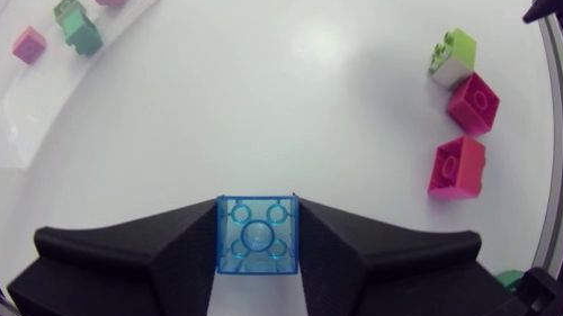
How much greater is the camera distance to point column 56, row 172 than to the translucent blue brick at column 258, row 232 in mm? A rough figure will do.
=> 46
Work out how much farther point column 382, row 105 lies from the camera than point column 296, row 214 does. In mm, please. A rough figure will do.
=> 52
How far does the camera sit from point column 289, row 180 in mm? A rough figure will do.
=> 145
Who's closer to the camera, point column 260, row 296 or point column 215, row 252?
=> point column 215, row 252
How far away from the viewer does point column 474, row 172 sit in mm? A rough figure will do.
=> 113
Estimate the real-world distance between point column 56, row 172 and the translucent blue brick at column 258, row 232. In mm, please. A rough figure will do.
=> 175
